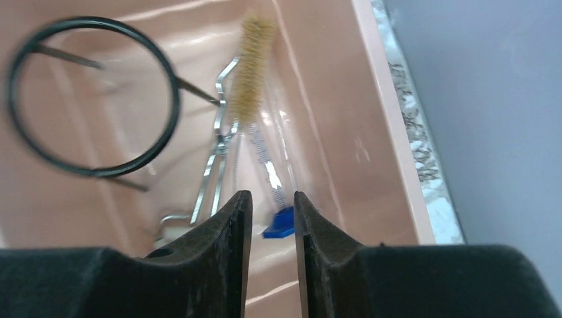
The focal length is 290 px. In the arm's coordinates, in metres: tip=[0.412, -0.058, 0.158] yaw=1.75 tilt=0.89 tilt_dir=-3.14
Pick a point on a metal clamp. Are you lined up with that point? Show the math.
Metal clamp: pixel (209, 165)
Where the gripper would land if lowered vertically: (249, 179)
Gap right in the picture: about -0.039 m
Gap up in the picture: about 0.014 m
Picture right, in the arm's axes = (cos(yaw), sin(yaw)) = (cos(1.75), sin(1.75)) = (-0.178, 0.984)
Picture up, in the arm's axes = (-sin(yaw), cos(yaw)) = (-0.984, -0.178)
Move = gap right * picture right + gap up * picture up = -0.039 * (-0.178, 0.984) + 0.014 * (-0.984, -0.178) = (-0.007, -0.041) m
Goal = tip + move = (0.412, -0.058) + (-0.007, -0.041) = (0.405, -0.099) m
Length of the move = sqrt((-0.007)^2 + (-0.041)^2) = 0.042 m
Lined up (within 0.02 m)? 0.042 >= 0.02, so no
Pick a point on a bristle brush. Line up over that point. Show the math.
Bristle brush: pixel (250, 66)
Where the gripper would land if lowered vertically: (249, 179)
Gap right in the picture: about -0.003 m
Gap up in the picture: about 0.096 m
Picture right, in the arm's axes = (cos(yaw), sin(yaw)) = (cos(1.75), sin(1.75)) = (-0.178, 0.984)
Picture up, in the arm's axes = (-sin(yaw), cos(yaw)) = (-0.984, -0.178)
Move = gap right * picture right + gap up * picture up = -0.003 * (-0.178, 0.984) + 0.096 * (-0.984, -0.178) = (-0.094, -0.020) m
Goal = tip + move = (0.412, -0.058) + (-0.094, -0.020) = (0.318, -0.078) m
Length of the move = sqrt((-0.094)^2 + (-0.020)^2) = 0.096 m
Lined up to begin with (within 0.02 m)? 0.096 >= 0.02, so no
